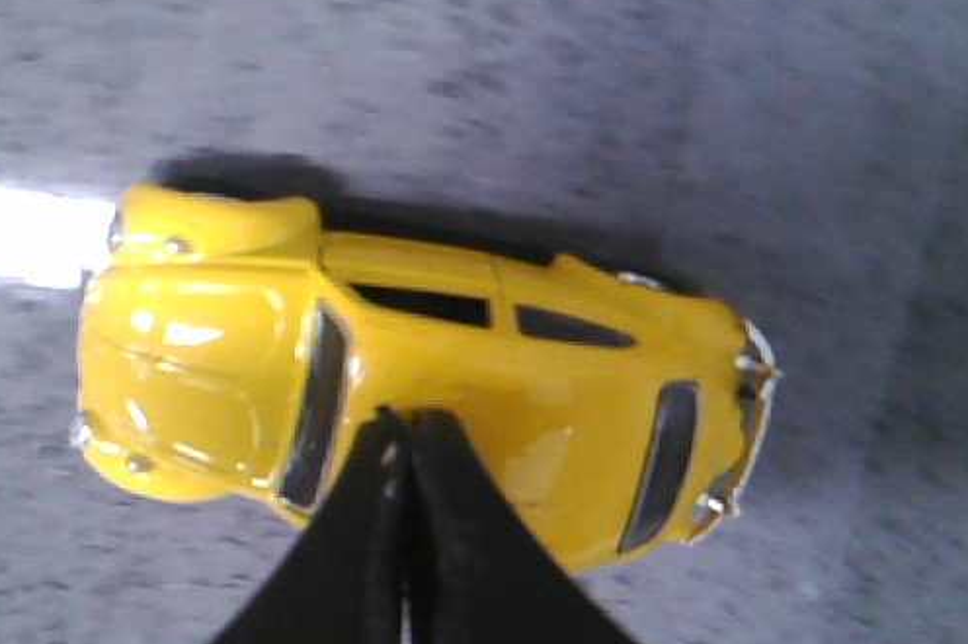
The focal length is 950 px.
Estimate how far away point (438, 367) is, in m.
0.12
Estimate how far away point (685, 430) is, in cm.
13.4
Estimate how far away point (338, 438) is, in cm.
12.3
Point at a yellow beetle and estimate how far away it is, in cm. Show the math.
Position in the image: (244, 330)
Edge pixels: (80, 321), (760, 443)
Span in pixels = √((760 - 80)² + (443 - 321)²) = 691 px
Actual span ≈ 9.9 cm
Depth = focal length × actual span / span in pixels = 950 × 9.9 / 691 = 13.6 cm
